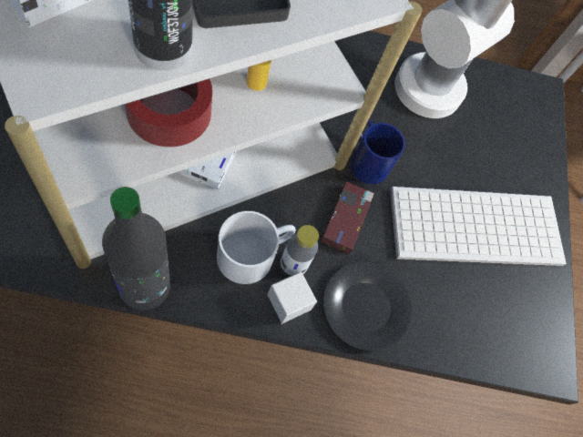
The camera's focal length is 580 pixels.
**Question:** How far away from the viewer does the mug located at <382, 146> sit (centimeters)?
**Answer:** 101.5 cm.

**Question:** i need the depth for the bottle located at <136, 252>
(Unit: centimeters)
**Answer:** 67.6 cm.

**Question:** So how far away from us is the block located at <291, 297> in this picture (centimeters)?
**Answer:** 85.3 cm.

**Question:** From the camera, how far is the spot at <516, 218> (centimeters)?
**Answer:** 101.2 cm.

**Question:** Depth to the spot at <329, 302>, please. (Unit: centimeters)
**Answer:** 89.9 cm.

